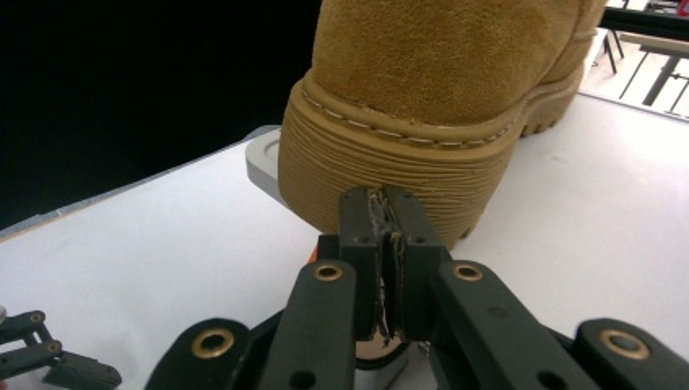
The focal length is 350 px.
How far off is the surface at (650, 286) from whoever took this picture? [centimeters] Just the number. 34.3
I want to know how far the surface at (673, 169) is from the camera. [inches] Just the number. 20.8
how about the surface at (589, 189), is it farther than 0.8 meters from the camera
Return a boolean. False
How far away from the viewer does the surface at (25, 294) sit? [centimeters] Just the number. 30.2
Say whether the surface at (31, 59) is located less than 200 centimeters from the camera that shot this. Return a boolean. True
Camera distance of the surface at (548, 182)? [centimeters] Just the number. 48.2
